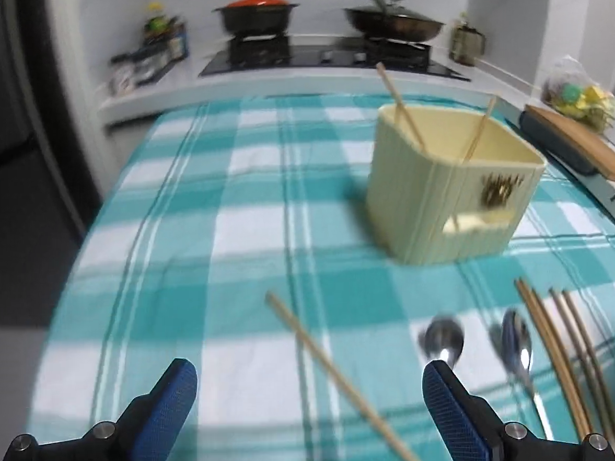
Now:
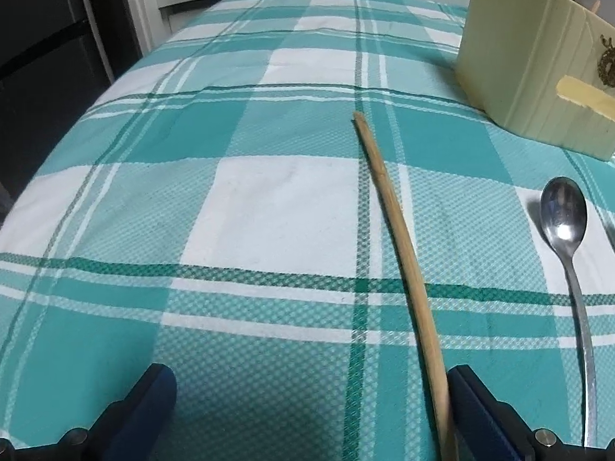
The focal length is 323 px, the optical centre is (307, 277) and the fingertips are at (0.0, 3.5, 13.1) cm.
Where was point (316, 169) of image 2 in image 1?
[268, 344]
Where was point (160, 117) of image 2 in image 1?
[141, 300]
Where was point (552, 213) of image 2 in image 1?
[433, 346]
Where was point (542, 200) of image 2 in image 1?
[426, 337]
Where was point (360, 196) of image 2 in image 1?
[299, 363]
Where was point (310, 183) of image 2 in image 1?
[266, 358]
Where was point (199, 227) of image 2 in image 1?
[203, 402]
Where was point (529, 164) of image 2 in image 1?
[424, 295]
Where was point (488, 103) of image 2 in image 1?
[391, 239]
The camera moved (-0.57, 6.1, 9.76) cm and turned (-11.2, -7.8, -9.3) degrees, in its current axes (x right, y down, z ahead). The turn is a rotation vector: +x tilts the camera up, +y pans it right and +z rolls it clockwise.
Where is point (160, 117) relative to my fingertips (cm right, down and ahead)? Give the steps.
In image 1: (141, 300)
Lens distortion: too large to triangulate
Estimated depth ~ 20.7 cm
Right of the camera ~ -11.3 cm
Down from the camera ~ -12.3 cm
From the fingertips = (right, down, depth) - fingertips = (-11.3, -12.3, 20.7) - (0.0, 3.5, 13.1) = (-11.3, -15.8, 7.6) cm
Between the fingers? no
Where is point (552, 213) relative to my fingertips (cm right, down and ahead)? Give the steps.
In image 1: (433, 346)
Lens distortion: too large to triangulate
Estimated depth ~ 13.7 cm
Right of the camera ~ 13.5 cm
Down from the camera ~ -3.5 cm
From the fingertips = (right, down, depth) - fingertips = (13.5, -3.5, 13.7) - (0.0, 3.5, 13.1) = (13.5, -7.0, 0.6) cm
Between the fingers? no
